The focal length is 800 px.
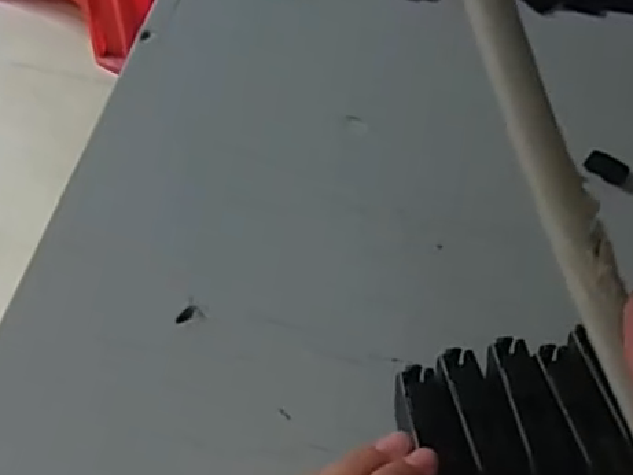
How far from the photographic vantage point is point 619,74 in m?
0.43

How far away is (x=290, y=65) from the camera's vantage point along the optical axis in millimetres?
416

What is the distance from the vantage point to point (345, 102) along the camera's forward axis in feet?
1.33

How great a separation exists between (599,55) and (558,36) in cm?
2.5

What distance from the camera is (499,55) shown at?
0.660 ft

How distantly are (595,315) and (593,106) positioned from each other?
0.832ft

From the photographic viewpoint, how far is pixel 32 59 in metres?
1.14

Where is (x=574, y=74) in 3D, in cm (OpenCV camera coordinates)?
(13.9, -8.7, 43.0)

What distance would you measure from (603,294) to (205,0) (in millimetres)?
310

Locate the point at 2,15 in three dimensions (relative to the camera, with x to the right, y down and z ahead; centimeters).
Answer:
(-43.4, -30.5, 114.4)

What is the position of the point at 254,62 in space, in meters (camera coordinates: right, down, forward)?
(-0.031, -0.089, 0.414)

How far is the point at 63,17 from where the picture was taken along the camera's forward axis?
115.3cm

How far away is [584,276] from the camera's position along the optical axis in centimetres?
19.6

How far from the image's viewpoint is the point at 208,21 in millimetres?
429

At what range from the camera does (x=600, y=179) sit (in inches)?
15.41

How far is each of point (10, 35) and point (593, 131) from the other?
950mm

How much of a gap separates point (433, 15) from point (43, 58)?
0.83 metres
